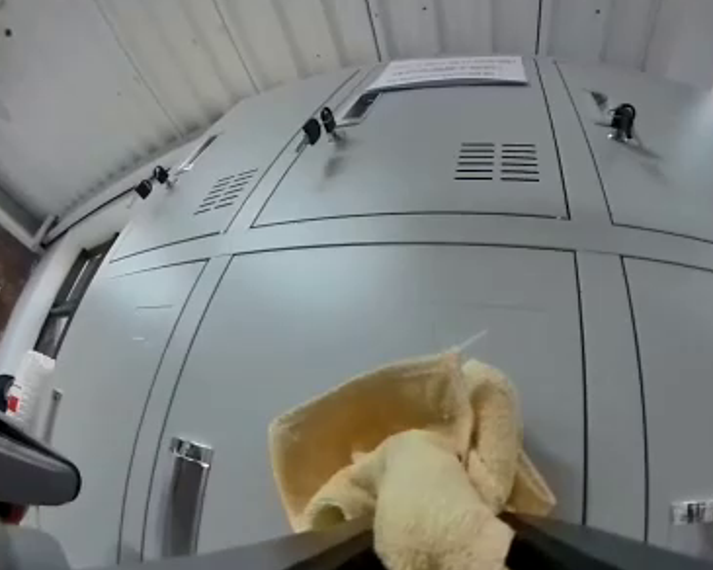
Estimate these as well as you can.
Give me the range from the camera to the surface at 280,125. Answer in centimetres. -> 43.0 cm
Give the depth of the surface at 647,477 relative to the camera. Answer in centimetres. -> 6.6 cm
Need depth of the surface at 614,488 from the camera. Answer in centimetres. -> 7.1 cm
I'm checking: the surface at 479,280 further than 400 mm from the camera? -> No
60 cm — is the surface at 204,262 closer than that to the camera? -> Yes
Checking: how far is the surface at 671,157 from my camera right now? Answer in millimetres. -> 179 mm
